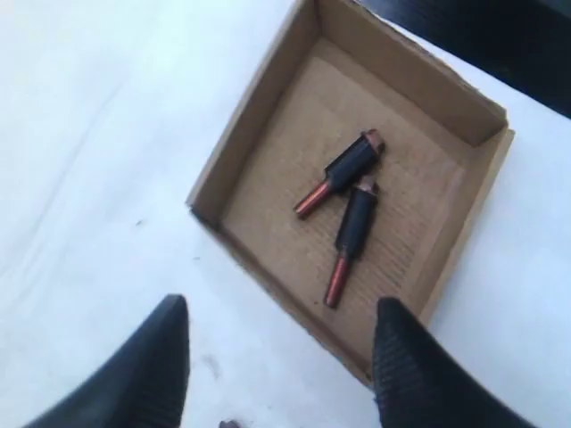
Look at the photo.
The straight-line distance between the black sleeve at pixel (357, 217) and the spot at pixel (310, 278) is 5.4 centimeters.
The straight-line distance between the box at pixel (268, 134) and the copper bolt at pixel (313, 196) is 5.7 centimeters.
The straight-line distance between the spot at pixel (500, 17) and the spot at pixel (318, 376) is 26.7 centimeters.
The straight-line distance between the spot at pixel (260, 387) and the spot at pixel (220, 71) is 22.4 centimeters.
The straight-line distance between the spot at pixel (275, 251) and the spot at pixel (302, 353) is 7.2 centimeters.
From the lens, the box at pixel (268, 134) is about 32.4 centimeters away.
